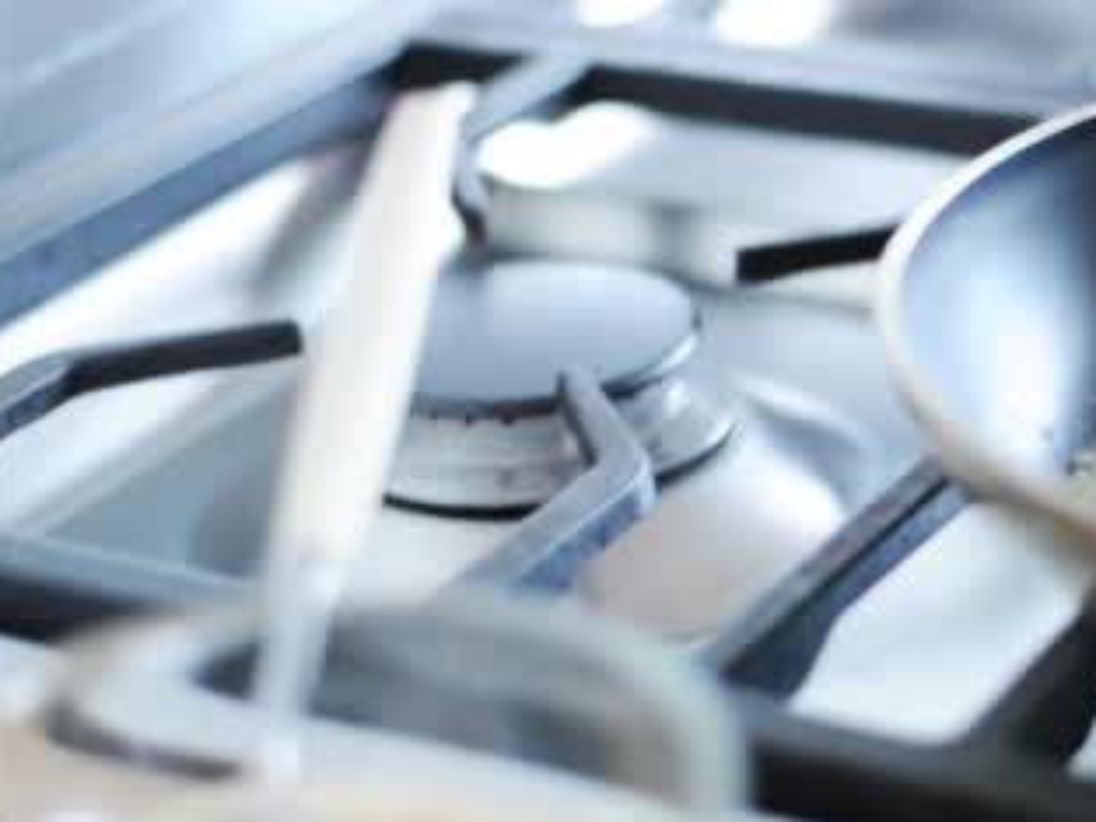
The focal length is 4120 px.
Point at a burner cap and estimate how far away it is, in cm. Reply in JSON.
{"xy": [523, 369], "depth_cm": 90.4}
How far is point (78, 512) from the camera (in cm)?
92.6
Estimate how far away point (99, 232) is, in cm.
94.8
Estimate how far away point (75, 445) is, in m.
0.94
